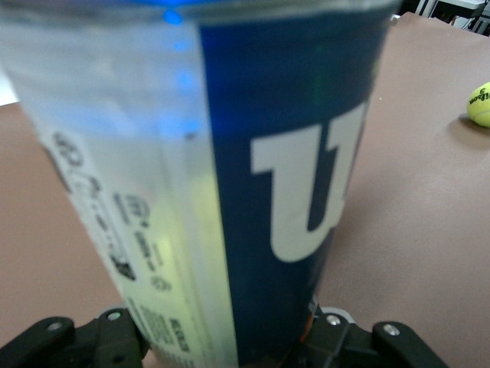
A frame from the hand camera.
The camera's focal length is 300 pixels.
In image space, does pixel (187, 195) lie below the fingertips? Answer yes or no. no
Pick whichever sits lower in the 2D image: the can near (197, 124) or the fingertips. the fingertips
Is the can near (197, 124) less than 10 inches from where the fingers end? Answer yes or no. yes
